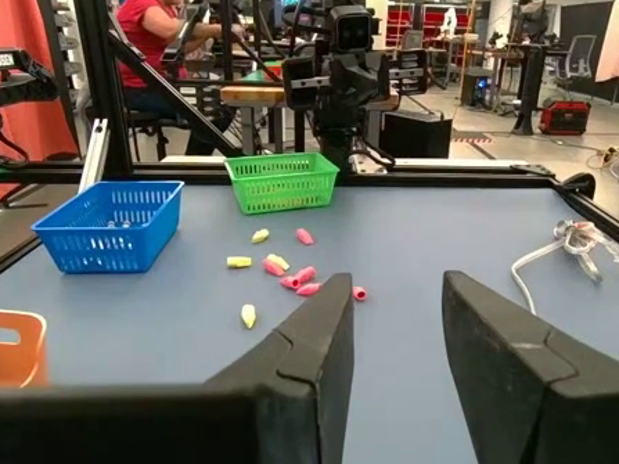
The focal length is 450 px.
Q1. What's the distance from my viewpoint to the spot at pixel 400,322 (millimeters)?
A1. 401

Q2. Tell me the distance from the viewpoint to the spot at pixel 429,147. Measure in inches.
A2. 108.3

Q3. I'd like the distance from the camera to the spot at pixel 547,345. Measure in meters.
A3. 0.066

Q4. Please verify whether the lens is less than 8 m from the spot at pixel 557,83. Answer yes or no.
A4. yes

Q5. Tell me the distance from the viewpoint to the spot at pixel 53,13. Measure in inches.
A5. 130.1

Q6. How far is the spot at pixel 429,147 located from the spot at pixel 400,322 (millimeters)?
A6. 2519

